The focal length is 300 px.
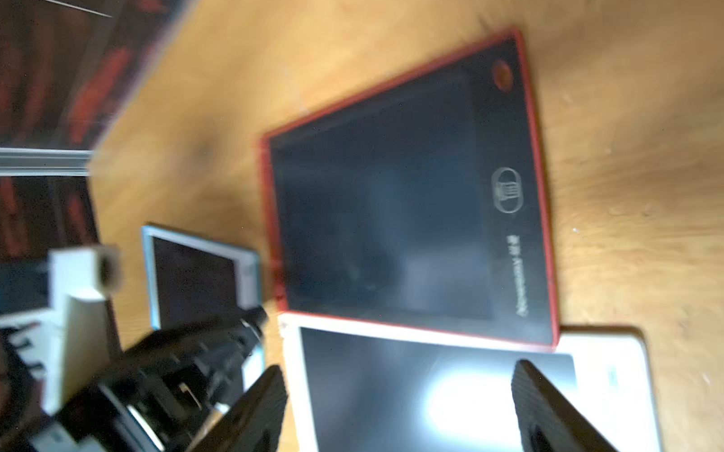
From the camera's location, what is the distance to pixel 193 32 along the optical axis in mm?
322

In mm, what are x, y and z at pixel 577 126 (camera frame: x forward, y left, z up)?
(123, -95, 41)

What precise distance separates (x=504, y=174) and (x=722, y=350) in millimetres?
101

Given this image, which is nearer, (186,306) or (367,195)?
(367,195)

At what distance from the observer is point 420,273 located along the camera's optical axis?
0.18 metres

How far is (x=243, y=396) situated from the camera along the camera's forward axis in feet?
0.28

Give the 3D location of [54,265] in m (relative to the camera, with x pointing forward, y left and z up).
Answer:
(0.194, 0.179, -0.020)

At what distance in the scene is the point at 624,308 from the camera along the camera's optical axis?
122 millimetres

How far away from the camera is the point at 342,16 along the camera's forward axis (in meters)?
0.20

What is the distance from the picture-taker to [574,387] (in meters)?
0.14

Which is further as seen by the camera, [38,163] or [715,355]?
[38,163]

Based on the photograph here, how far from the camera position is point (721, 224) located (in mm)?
101

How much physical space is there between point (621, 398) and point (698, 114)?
112 millimetres

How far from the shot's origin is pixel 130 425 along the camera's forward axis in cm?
17.9

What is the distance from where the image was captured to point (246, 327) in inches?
8.30

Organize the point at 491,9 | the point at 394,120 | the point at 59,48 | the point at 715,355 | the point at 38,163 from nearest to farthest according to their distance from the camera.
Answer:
the point at 715,355 < the point at 491,9 < the point at 394,120 < the point at 59,48 < the point at 38,163

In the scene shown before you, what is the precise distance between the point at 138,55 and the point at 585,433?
56.6 centimetres

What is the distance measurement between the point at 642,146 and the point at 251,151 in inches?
10.66

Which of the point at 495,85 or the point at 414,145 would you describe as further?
the point at 414,145

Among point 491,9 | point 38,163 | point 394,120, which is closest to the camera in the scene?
point 491,9

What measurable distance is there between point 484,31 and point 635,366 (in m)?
0.16

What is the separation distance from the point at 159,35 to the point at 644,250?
50.1 cm

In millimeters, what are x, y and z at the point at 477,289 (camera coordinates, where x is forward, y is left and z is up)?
(160, -62, -31)
